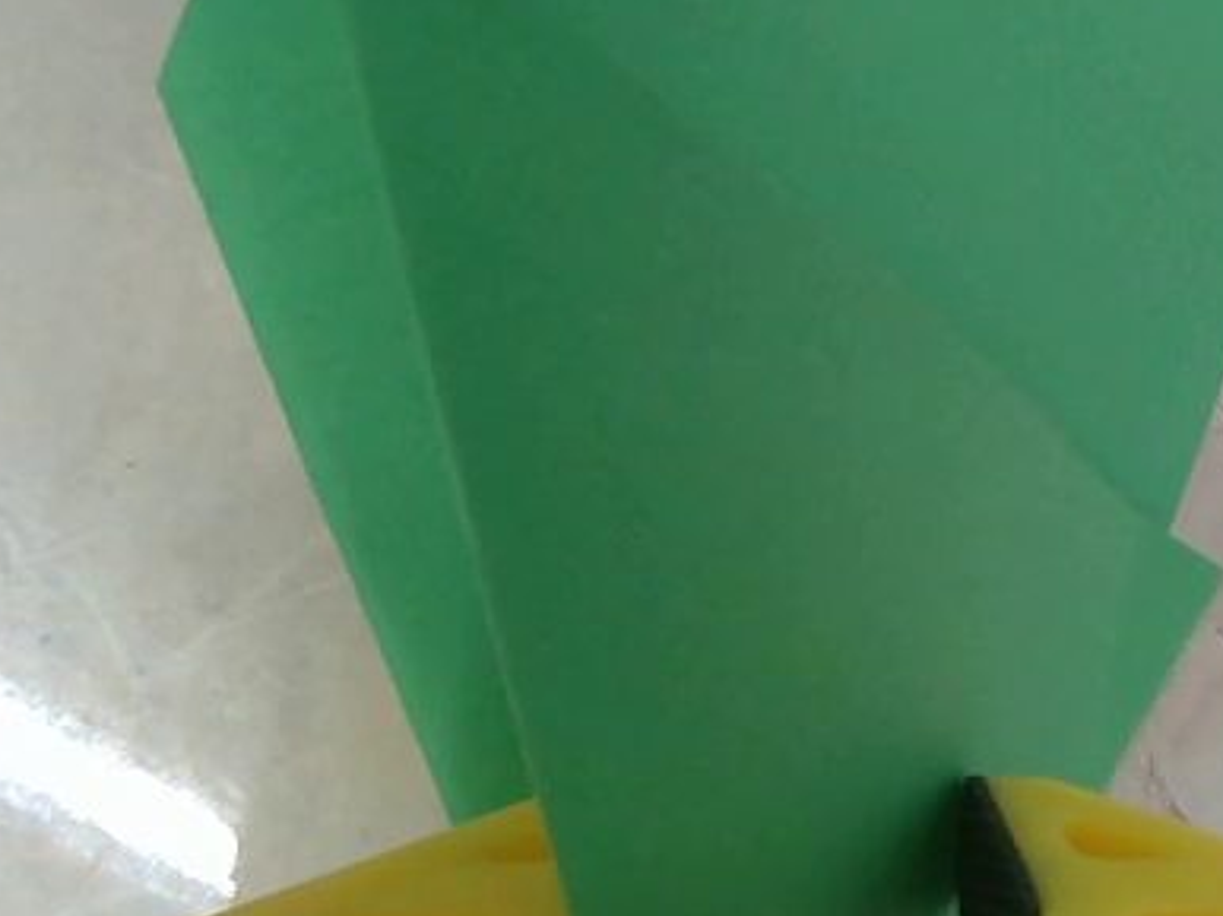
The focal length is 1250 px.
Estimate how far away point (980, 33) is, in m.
0.106
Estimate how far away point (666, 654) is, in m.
0.080
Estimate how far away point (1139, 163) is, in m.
0.112
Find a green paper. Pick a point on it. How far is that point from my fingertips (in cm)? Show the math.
Where the fingertips would meet: at (816, 844), depth ≈ 9.3 cm
Green paper: at (742, 118), depth ≈ 10.1 cm
Forward = object depth − fingertip depth = 10.1 − 9.3 = 0.8 cm
Right of the fingertips ≈ -0.6 cm
Down from the fingertips ≈ -5.6 cm
Straight-line distance = √(forward² + right² + down²) = √(0.8² + (-0.6)² + (-5.6)²) = 5.7 cm
